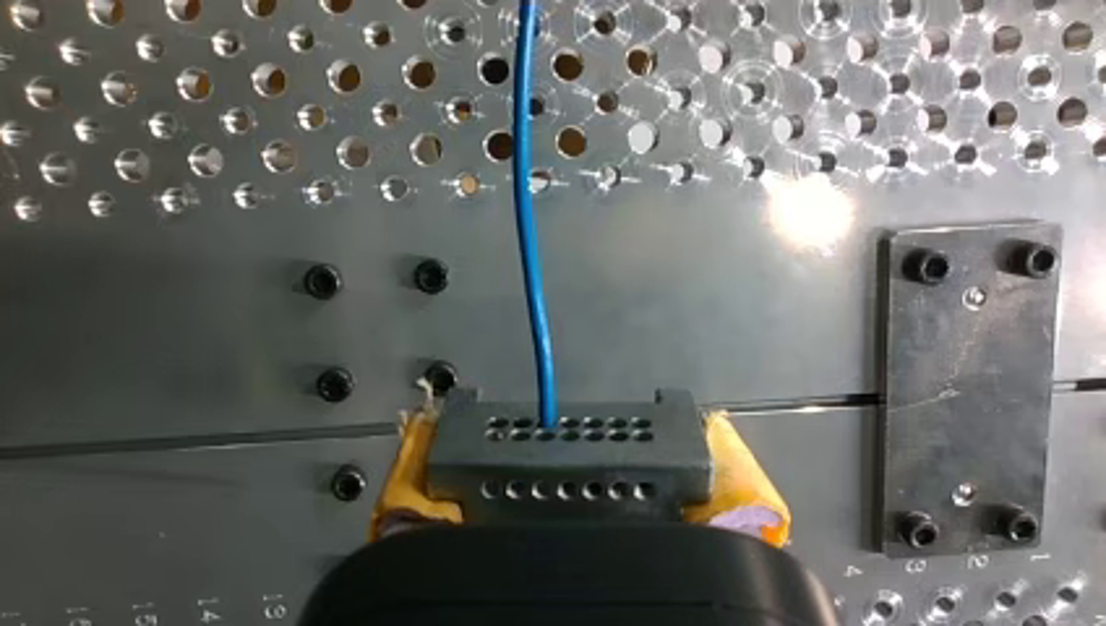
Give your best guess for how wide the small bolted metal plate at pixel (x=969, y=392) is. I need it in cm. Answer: 5.0 centimetres.
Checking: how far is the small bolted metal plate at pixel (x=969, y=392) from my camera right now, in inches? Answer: 9.1 inches.
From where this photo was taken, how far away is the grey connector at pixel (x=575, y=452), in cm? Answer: 11.3 centimetres.
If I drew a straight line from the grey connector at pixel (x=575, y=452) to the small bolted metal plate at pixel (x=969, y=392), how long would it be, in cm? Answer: 16.7 centimetres.
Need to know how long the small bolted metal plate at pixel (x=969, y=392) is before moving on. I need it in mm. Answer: 99 millimetres.
